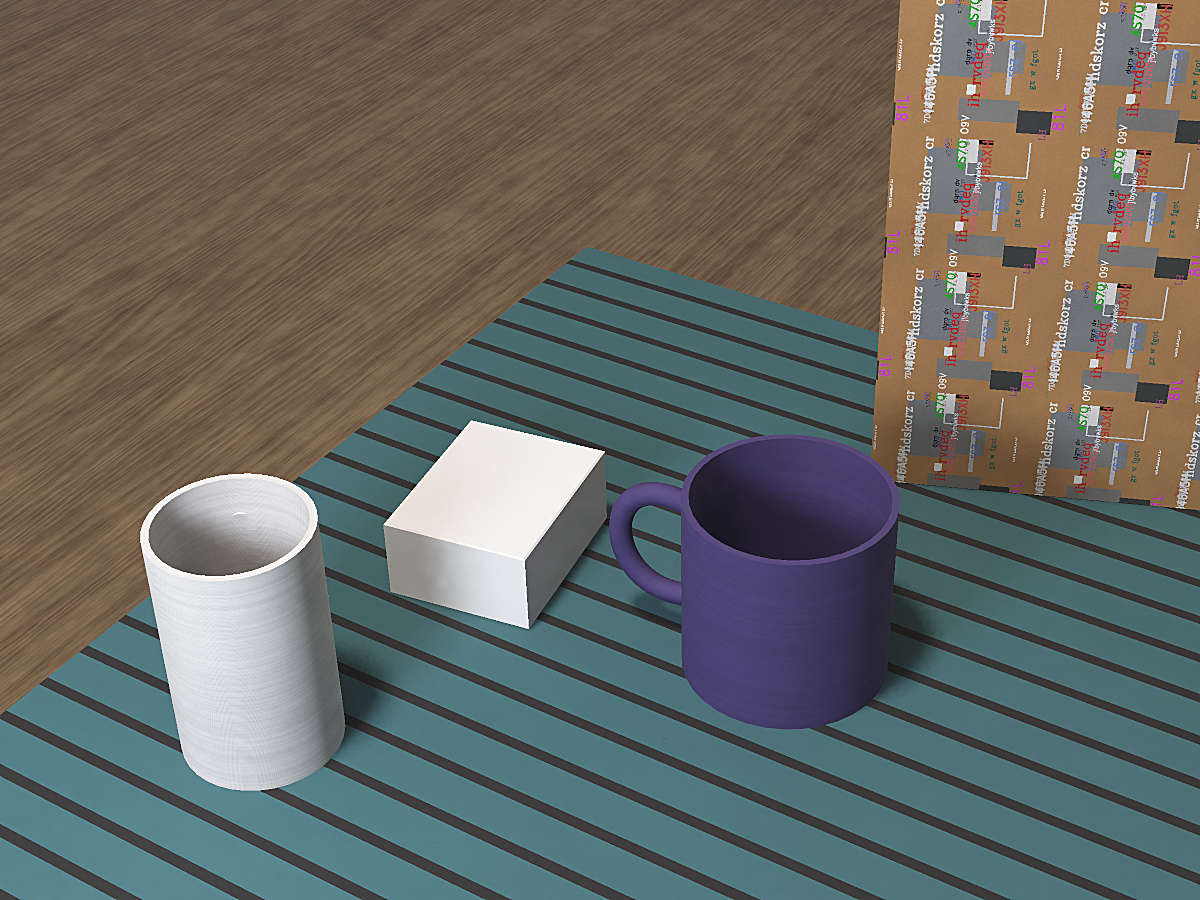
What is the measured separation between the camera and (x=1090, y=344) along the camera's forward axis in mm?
905

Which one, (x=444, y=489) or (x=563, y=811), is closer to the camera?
(x=563, y=811)

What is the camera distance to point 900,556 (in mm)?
923

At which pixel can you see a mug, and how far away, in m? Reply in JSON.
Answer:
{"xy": [774, 610], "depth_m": 0.797}

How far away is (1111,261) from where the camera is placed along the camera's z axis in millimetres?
879

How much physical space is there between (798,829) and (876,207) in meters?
2.31

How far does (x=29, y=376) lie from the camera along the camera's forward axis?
2699 millimetres

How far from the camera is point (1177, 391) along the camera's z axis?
0.91 metres

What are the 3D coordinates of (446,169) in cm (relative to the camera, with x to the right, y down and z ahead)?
(-23.9, -43.6, 315.1)

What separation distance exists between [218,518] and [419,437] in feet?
0.69

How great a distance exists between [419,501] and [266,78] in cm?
266.4

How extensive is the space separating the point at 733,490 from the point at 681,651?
7.3cm

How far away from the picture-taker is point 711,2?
11.975ft

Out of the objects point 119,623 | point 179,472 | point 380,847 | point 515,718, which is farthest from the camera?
point 179,472

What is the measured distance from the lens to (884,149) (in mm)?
3168

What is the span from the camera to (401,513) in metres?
0.89

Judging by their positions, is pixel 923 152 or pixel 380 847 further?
pixel 923 152

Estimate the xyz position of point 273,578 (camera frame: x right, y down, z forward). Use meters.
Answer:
(-0.122, 0.048, 0.757)
